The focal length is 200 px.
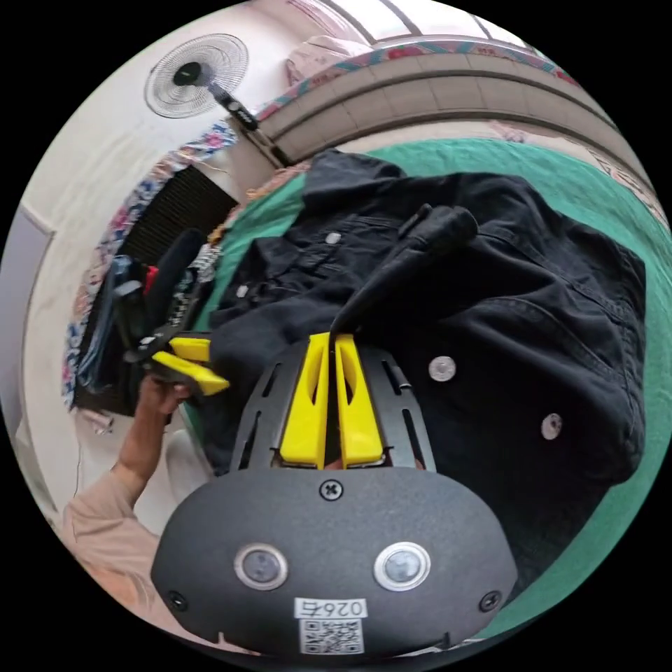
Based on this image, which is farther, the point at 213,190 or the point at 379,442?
the point at 213,190

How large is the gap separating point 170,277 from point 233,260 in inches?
7.03

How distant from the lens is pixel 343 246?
226 millimetres

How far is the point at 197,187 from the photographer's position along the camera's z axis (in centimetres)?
59.9

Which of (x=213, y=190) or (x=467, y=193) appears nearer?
(x=467, y=193)

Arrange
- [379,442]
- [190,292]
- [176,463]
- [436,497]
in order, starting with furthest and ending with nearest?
1. [190,292]
2. [176,463]
3. [379,442]
4. [436,497]

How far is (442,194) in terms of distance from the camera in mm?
184

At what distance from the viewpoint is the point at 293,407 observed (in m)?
0.075

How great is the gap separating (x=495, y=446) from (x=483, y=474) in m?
0.021

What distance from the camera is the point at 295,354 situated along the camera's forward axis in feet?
0.333

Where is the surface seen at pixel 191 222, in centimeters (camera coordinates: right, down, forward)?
(-64.7, -53.2, 64.2)

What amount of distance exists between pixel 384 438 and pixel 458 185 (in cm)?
28.9

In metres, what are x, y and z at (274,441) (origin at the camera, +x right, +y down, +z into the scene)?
(-0.022, 0.036, 0.063)

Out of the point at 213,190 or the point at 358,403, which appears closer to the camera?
the point at 358,403

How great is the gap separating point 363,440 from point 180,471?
1.425ft

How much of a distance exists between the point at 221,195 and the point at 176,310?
2.408ft

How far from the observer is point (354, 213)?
9.52 inches

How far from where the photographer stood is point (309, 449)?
0.062m

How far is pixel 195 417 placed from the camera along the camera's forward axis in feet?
1.009

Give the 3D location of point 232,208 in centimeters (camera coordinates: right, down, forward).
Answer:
(-51.5, -65.9, 76.4)

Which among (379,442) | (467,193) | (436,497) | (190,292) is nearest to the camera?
(436,497)

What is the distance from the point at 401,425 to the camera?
0.067m
